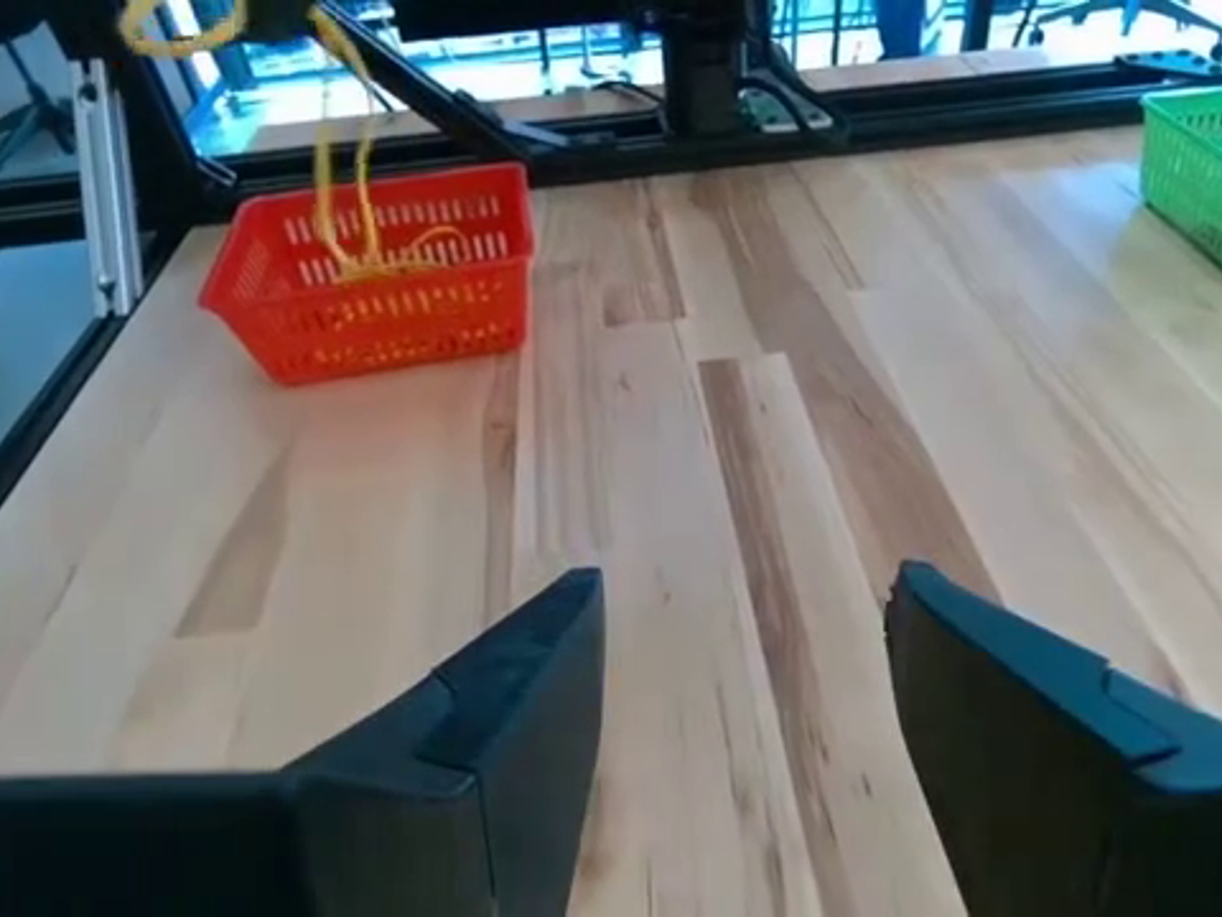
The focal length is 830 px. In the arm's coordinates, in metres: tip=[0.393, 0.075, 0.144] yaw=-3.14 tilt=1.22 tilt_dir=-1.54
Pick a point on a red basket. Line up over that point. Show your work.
Red basket: at (324, 329)
Spot straight below the gripper: below the image
Offset right in the image ≈ -0.186 m
Offset up in the image ≈ 0.263 m
Image right, in the arm's axes = (cos(yaw), sin(yaw)) = (cos(-3.14), sin(-3.14)) = (-1.000, -0.002)
Image up, in the arm's axes = (-sin(yaw), cos(yaw)) = (0.002, -1.000)
Move = offset right × image right + offset up × image up = -0.186 × (-1.000, -0.002) + 0.263 × (0.002, -1.000) = (0.187, -0.263) m
Goal = tip + move = (0.393, 0.075) + (0.187, -0.263) = (0.580, -0.188) m
Distance to move = √(0.187² + (-0.263)²) = 0.323 m
Lined up before the move (within 0.02 m)? 0.323 ≥ 0.02, so no
